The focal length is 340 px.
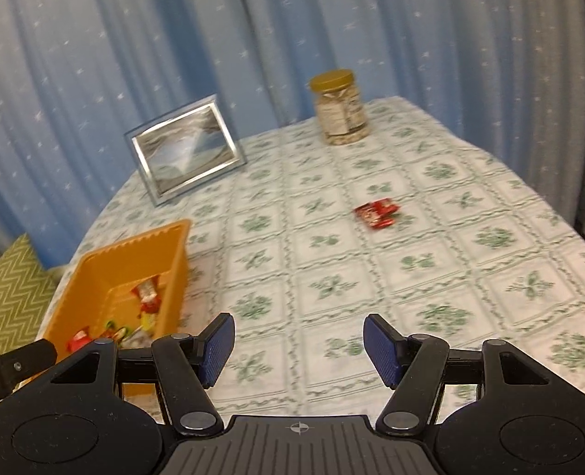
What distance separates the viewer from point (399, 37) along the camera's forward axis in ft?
2.773

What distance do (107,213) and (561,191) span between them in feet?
5.299

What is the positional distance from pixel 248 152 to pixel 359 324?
0.586 m

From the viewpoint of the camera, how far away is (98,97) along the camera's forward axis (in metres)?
0.843

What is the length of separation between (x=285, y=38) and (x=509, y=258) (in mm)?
782

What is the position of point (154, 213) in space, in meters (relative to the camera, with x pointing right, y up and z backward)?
(-0.293, 0.051, -0.693)

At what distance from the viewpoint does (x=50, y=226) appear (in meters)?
1.111

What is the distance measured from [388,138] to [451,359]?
2.062 feet

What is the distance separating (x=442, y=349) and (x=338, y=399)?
22.6 cm

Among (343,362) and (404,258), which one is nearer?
(343,362)

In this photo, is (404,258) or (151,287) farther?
(151,287)

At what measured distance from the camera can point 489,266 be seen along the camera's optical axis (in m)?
0.337

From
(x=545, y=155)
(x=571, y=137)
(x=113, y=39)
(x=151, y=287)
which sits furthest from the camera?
(x=545, y=155)

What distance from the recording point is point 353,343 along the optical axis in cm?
32.2

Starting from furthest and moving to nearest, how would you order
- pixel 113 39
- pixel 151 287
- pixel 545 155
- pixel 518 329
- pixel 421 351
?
pixel 545 155
pixel 113 39
pixel 151 287
pixel 518 329
pixel 421 351

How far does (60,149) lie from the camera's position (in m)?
0.905

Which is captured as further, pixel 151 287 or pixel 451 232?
pixel 151 287

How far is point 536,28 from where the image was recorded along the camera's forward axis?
797 millimetres

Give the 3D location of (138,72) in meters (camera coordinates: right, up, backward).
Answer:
(-0.434, 0.463, -0.828)

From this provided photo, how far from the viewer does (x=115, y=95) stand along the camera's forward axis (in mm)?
847

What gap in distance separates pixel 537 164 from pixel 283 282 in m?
1.246

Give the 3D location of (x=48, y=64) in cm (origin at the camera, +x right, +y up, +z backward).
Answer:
(-73.6, 51.9, -75.4)

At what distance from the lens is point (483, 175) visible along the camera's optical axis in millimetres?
467
